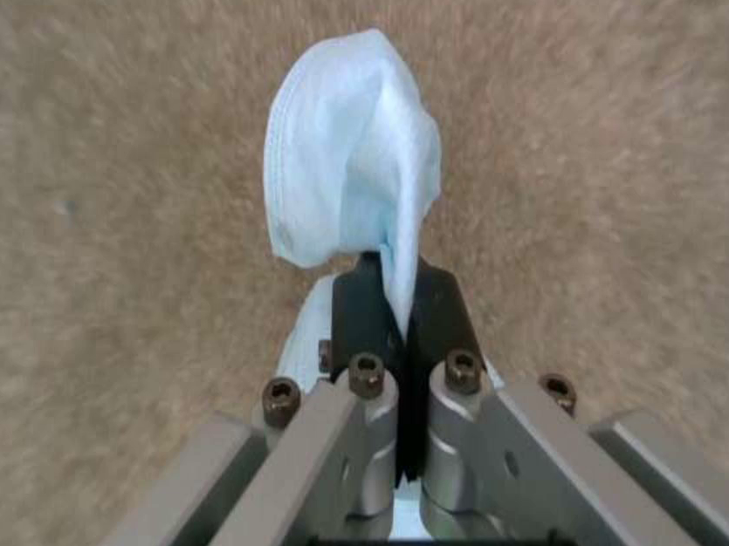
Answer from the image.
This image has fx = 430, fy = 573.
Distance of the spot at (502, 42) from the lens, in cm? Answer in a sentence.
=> The spot at (502, 42) appears at a camera distance of 16.7 cm.
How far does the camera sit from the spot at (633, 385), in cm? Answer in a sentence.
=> The camera sees the spot at (633, 385) at a depth of 16.3 cm.
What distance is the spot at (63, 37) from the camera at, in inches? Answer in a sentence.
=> Looking through the camera, the spot at (63, 37) is about 7.2 in away.
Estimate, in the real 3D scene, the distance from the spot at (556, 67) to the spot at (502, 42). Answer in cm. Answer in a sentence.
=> As the crow flies, the spot at (556, 67) to the spot at (502, 42) is 2.2 cm.
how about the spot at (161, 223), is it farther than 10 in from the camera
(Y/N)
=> N
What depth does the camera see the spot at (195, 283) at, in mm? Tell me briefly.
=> The spot at (195, 283) sits 178 mm from the camera.
